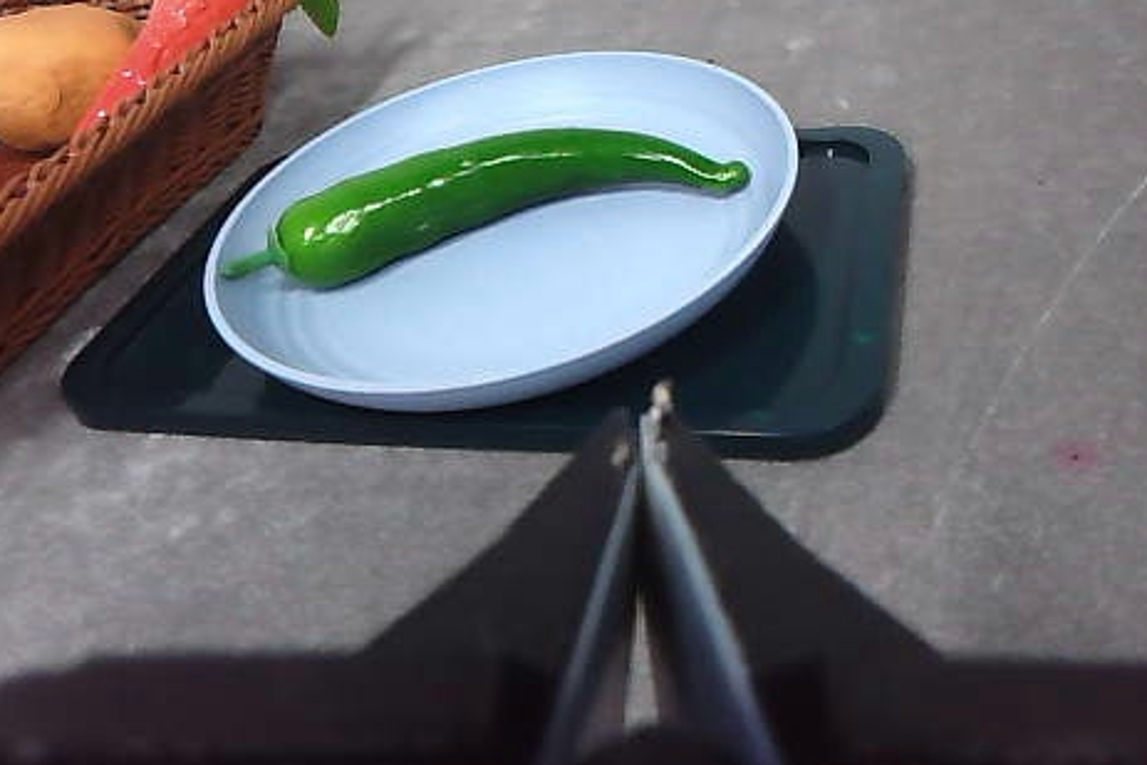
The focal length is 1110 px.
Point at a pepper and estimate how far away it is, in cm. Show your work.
Location: (476, 186)
Edge pixels: (269, 246), (688, 146)
Apparent size = √((688 − 269)² + (246 − 146)²) = 431 px
Real size ≈ 14.4 cm
Distance from the camera = focal length × real size / apparent size = 1110 × 14.4 / 431 = 37.1 cm
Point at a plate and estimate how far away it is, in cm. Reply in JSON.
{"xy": [548, 313], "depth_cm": 35.0}
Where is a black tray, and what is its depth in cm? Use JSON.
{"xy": [821, 340], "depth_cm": 32.0}
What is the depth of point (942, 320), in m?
0.324
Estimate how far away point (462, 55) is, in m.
0.553
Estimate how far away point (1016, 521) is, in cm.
26.1
